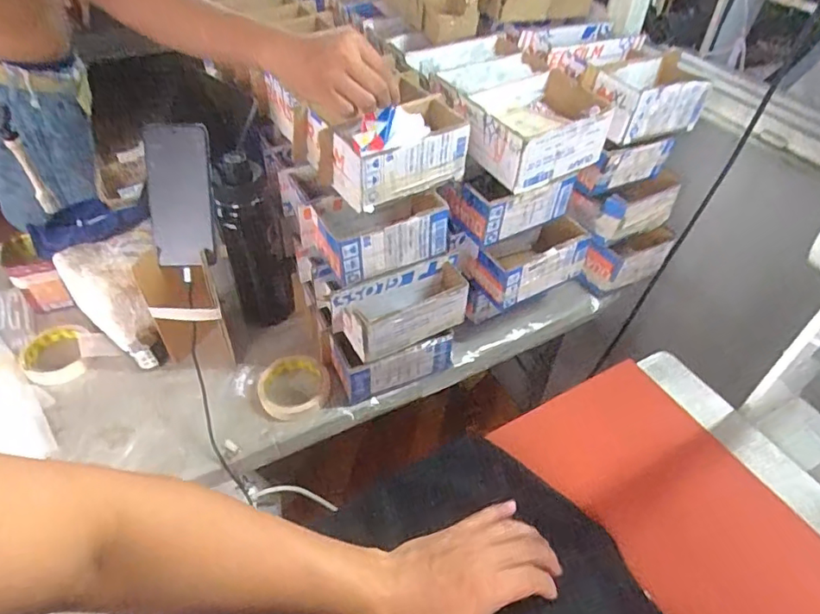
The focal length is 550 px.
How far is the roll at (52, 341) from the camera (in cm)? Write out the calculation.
Edge pixels: (19, 362), (85, 362)
True size ≈ 9.6 cm
Size in the image = 85 − 19 = 66 px
Depth = focal length × true size / size in the image = 550 × 9.6 / 66 = 80.0 cm
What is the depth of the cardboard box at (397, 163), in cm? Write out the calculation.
Edge pixels: (332, 178), (469, 127)
True size ≈ 17.9 cm
Size in the image = √((469 − 332)² + (178 − 127)²) = 146 px
Depth = focal length × true size / size in the image = 550 × 17.9 / 146 = 67.4 cm
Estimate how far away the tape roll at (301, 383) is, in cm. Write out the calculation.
Edge pixels: (256, 388), (330, 388)
True size ≈ 10.2 cm
Size in the image = 330 − 256 = 74 px
Depth = focal length × true size / size in the image = 550 × 10.2 / 74 = 75.8 cm
